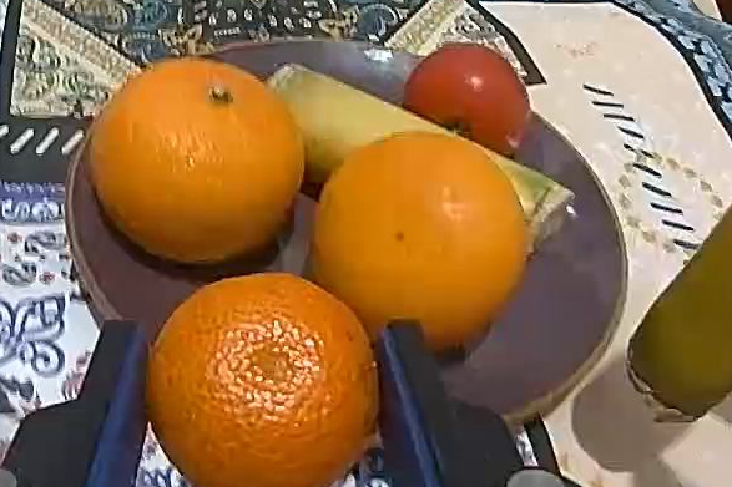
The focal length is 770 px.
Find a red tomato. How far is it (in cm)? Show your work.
Position in the image: (468, 90)
Opposite edges: (418, 65), (528, 116)
Span in pixels = sqrt((528 - 418)^2 + (116 - 65)^2) = 121 px
True span ≈ 4.6 cm
Depth = focal length * true span / span in pixels = 770 * 4.6 / 121 = 29.3 cm
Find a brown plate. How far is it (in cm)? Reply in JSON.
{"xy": [545, 343], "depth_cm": 22.4}
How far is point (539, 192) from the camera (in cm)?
24.4
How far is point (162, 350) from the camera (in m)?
0.112
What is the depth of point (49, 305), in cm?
23.0
